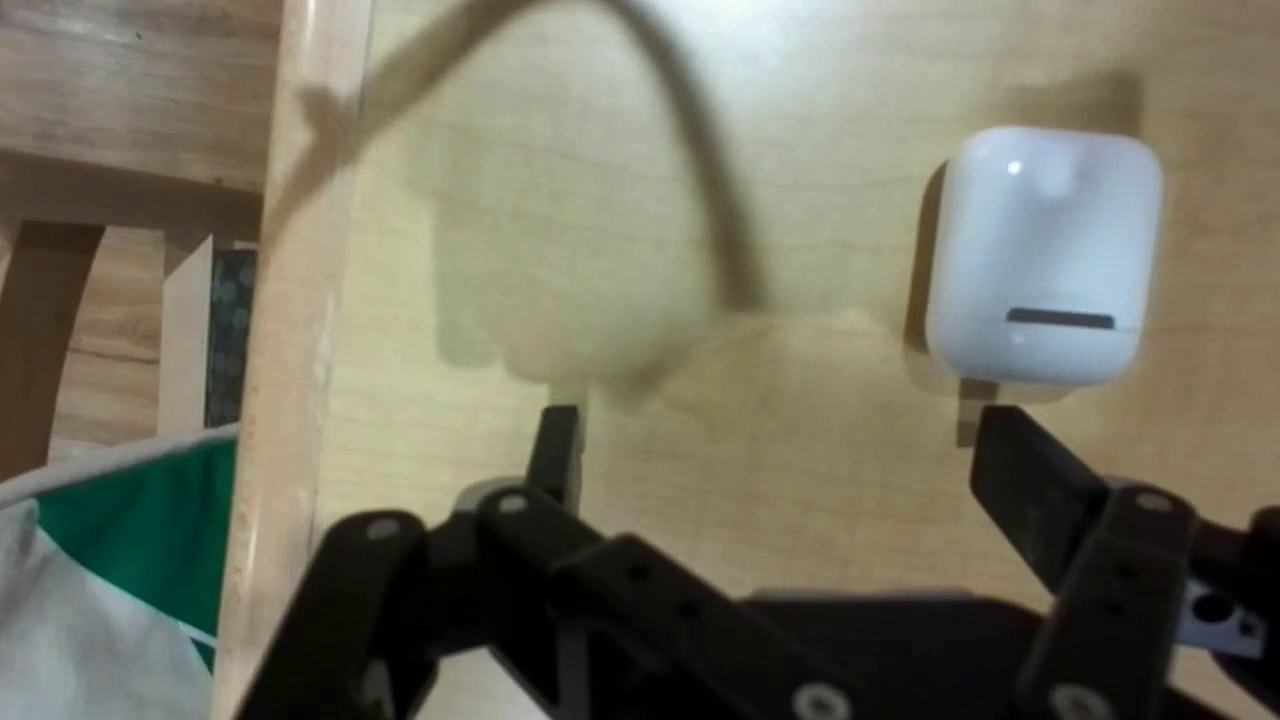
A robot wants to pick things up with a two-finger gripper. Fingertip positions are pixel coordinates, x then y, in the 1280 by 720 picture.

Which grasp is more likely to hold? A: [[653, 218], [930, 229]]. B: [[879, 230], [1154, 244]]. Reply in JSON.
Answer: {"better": "B", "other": "finger_hits_object"}

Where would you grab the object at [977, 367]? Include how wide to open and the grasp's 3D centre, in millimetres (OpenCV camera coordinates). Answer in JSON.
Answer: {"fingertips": [[870, 247], [1158, 274]], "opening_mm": 64, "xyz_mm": [81, -22, 161]}

